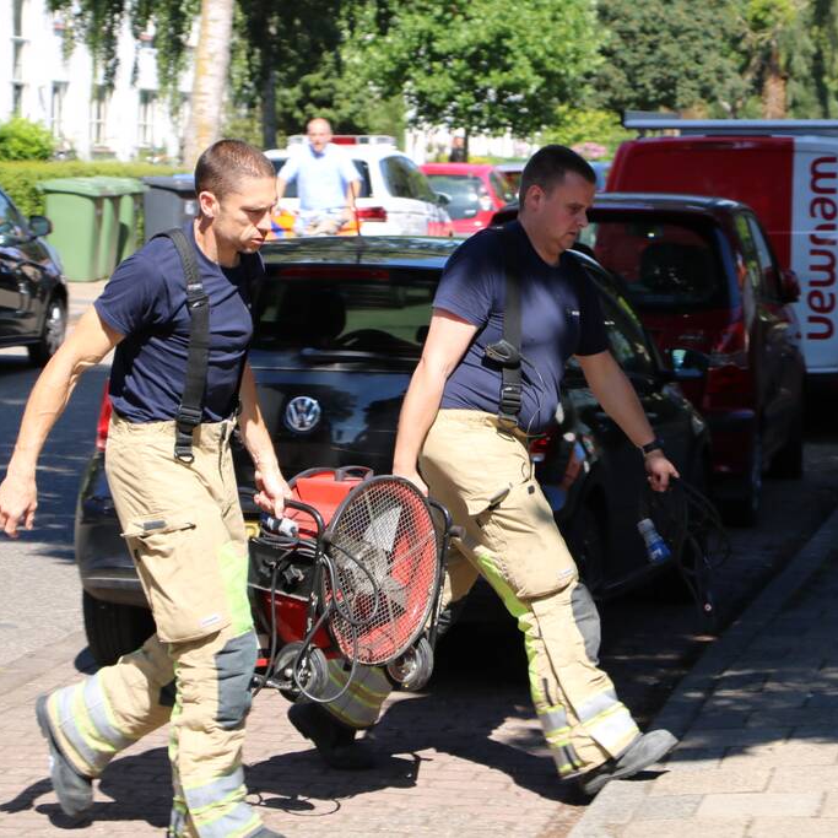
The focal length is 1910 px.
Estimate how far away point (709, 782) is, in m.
5.410
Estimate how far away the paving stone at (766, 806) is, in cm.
512.1
